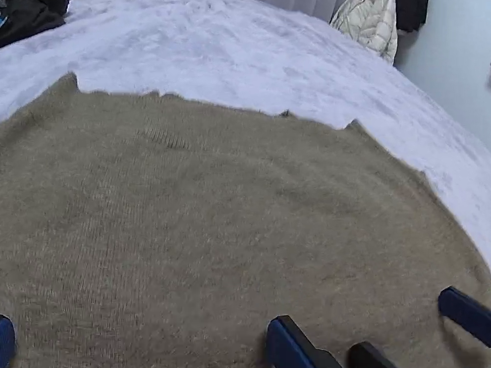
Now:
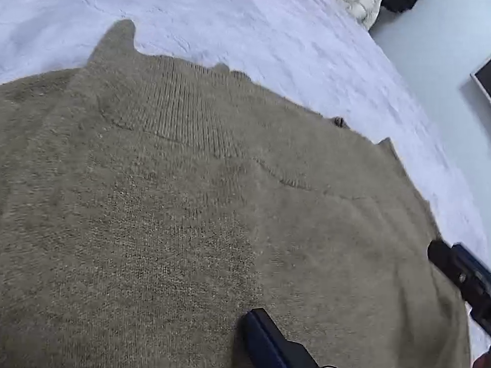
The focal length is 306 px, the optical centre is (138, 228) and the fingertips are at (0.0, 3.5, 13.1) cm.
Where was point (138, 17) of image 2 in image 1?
[101, 75]
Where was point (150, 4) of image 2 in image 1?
[114, 65]
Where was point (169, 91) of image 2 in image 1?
[91, 110]
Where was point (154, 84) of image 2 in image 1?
[81, 107]
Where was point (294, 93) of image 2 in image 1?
[234, 101]
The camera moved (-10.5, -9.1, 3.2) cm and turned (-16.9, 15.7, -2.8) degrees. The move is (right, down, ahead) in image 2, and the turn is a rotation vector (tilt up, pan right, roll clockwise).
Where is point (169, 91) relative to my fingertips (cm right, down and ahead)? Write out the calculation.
Same point in image 1: (91, 110)
Lens distortion: noticeable, but triangulation still works here
Without the rotation = (91, 110) rotated by (16.9, -15.7, 2.8) degrees = (-10, -36)
Shift in x = -10 − 169 = -179 px
Pixels from centre = -10 − 138 = -148 px
Depth = (focal length × move right − pixels from centre × move ahead) ÷ shift = (306 × (-10.5) − (-148) × 3.2) ÷ (-179) = (-3213 − (-473.6)) ÷ (-179) = -2739.4 ÷ (-179) = 15.3 cm
Right of the camera ≈ 1.7 cm
Down from the camera ≈ -7.4 cm
From the fingertips = (right, down, depth) − fingertips = (1.7, -7.4, 15.3) − (0.0, 3.5, 13.1) = (1.7, -10.9, 2.2) cm
Between the fingers? no
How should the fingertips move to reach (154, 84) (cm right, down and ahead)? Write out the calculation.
Same point in image 1: (81, 107)
Lens distortion: noticeable, but triangulation still works here
Without the rotation = (81, 107) rotated by (16.9, -15.7, 2.8) degrees = (-25, -44)
Shift in x = -25 − 154 = -179 px
Pixels from centre = -25 − 138 = -163 px
Depth = (focal length × move right − pixels from centre × move ahead) ÷ shift = (306 × (-10.5) − (-163) × 3.2) ÷ (-179) = (-3213 − (-521.6)) ÷ (-179) = -2691.4 ÷ (-179) = 15.0 cm
Right of the camera ≈ 0.8 cm
Down from the camera ≈ -7.7 cm
From the fingertips = (right, down, depth) − fingertips = (0.8, -7.7, 15.0) − (0.0, 3.5, 13.1) = (0.8, -11.2, 1.9) cm
Between the fingers? no
